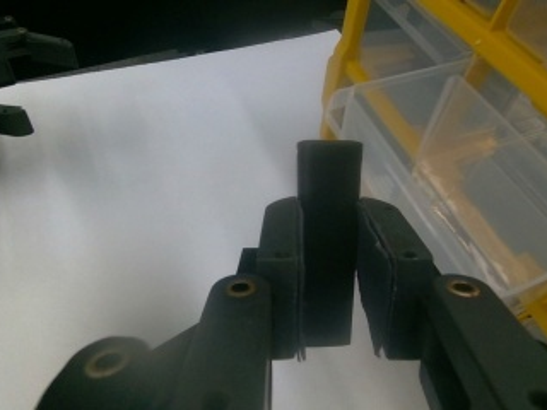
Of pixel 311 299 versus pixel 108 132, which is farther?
pixel 108 132

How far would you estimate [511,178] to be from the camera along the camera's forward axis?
0.187 m

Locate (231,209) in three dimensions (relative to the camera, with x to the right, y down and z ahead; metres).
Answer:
(-0.042, 0.004, 0.378)

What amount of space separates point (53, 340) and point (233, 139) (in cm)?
26.0

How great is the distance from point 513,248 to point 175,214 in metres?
0.290

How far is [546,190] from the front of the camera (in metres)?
0.172

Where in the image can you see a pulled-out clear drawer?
(462, 171)

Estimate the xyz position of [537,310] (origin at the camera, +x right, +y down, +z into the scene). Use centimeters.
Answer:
(14.6, 5.8, 19.6)

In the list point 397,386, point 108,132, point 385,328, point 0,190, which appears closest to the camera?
point 385,328

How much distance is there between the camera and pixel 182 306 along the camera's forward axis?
320 millimetres

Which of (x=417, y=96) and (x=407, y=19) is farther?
(x=407, y=19)

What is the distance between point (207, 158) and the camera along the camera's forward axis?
1.369 feet

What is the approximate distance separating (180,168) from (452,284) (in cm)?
37.0

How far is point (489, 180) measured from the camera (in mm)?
201

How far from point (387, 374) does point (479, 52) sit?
0.238m

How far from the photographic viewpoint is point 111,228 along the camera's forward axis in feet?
1.192

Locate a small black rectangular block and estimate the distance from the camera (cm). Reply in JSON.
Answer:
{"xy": [327, 171], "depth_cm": 10.1}

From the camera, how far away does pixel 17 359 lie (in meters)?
0.295

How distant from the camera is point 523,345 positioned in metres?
0.052
